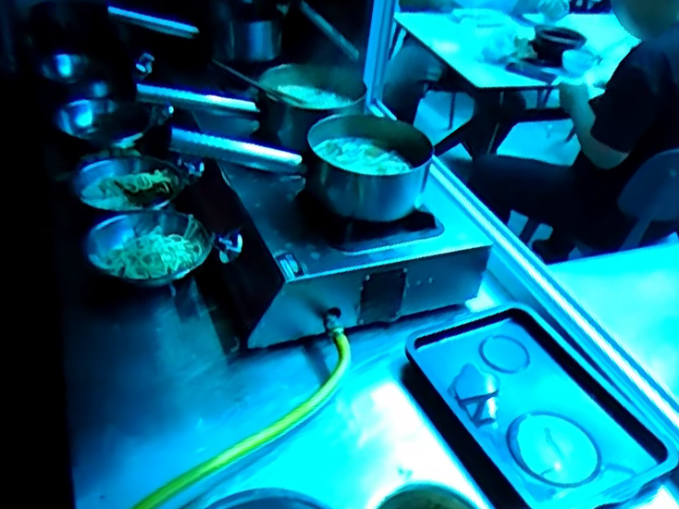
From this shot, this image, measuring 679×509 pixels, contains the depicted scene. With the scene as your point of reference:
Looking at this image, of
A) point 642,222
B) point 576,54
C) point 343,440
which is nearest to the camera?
point 343,440

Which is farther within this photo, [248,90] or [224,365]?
[248,90]

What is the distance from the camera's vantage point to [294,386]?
869 millimetres

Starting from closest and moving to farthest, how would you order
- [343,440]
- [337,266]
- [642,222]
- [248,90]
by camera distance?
[343,440]
[337,266]
[248,90]
[642,222]

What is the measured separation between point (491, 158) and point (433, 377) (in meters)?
1.453

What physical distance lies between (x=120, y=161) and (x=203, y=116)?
0.245m

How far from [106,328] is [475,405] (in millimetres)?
508

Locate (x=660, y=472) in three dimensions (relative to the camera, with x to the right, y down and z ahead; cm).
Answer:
(36.7, 24.9, 76.7)

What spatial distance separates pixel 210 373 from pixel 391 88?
1.805 metres

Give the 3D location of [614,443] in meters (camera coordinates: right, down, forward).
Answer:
(0.343, 0.236, 0.834)

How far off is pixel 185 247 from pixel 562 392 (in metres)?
0.591

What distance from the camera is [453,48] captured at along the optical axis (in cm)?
212.6

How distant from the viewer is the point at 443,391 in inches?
34.53

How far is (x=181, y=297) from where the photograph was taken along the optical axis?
3.290 feet

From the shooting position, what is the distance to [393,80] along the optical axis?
244.3 centimetres

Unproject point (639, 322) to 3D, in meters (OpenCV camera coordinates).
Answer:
(0.505, 0.114, 1.126)

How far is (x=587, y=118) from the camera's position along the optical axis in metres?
1.741

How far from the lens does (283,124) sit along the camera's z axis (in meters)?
1.105

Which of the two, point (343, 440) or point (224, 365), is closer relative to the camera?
point (343, 440)

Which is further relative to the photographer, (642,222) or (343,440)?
(642,222)

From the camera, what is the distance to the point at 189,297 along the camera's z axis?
986 millimetres

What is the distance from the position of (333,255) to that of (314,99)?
0.359 metres

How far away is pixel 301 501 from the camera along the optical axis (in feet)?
2.080
